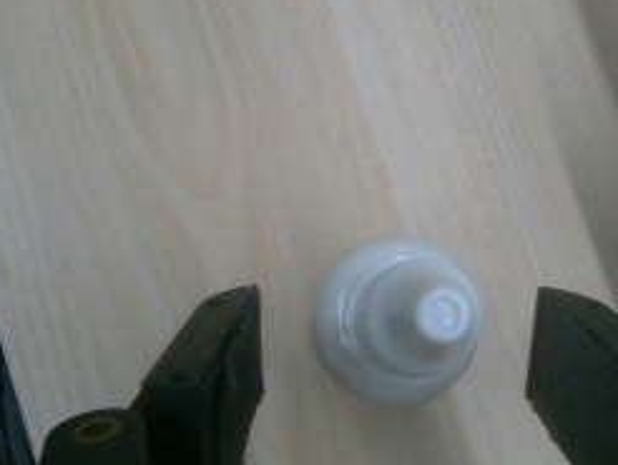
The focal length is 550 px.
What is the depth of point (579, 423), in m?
0.09
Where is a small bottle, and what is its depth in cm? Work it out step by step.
Location: (395, 317)
Endpoints: (396, 240), (396, 403)
Span in pixels = 403 - 240 = 163 px
Physical span ~ 4.2 cm
Depth = focal length * physical span / span in pixels = 550 * 4.2 / 163 = 14.2 cm
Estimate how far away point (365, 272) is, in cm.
14.2
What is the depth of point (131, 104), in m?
0.14
